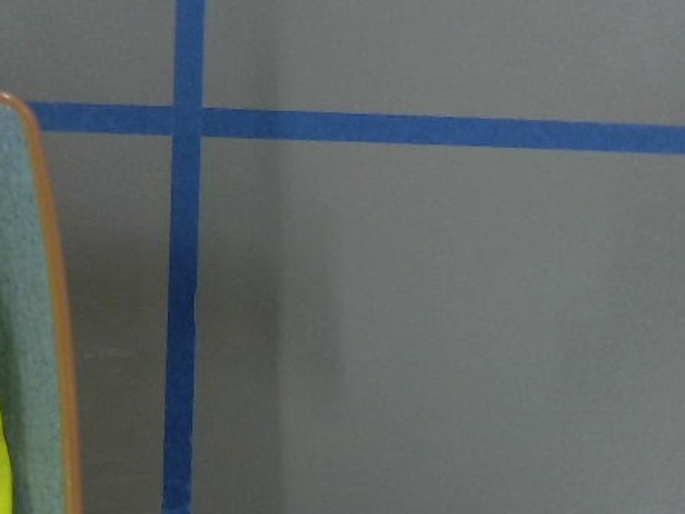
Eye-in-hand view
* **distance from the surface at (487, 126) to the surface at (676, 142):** 3 in
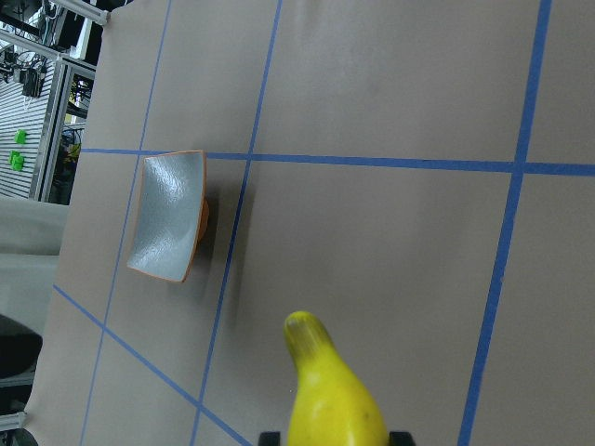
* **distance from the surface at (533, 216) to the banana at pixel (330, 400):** 12 in
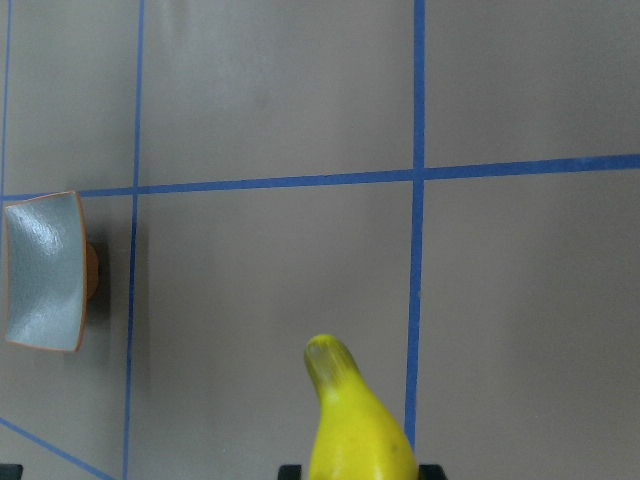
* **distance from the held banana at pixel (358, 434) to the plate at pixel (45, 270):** 24 in
